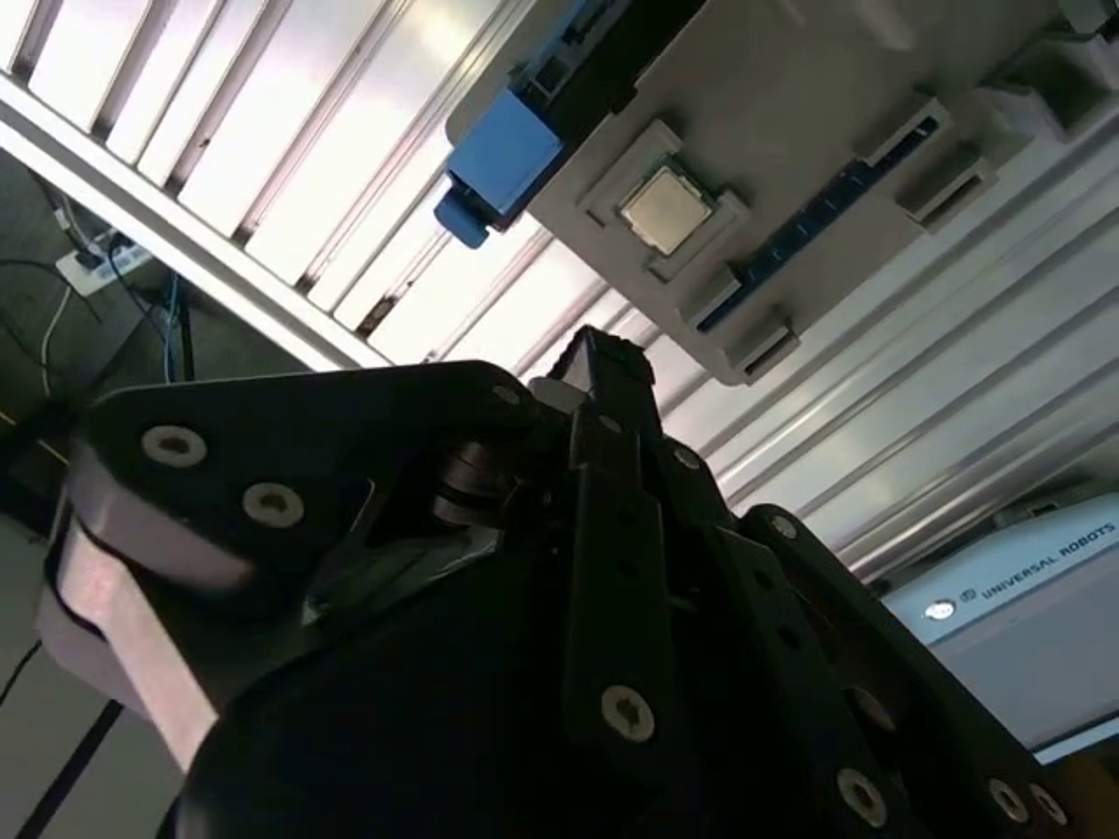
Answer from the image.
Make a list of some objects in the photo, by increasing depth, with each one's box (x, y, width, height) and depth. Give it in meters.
- silver square chip: [621, 166, 91, 89], 0.329 m
- white power strip: [56, 231, 96, 66], 1.214 m

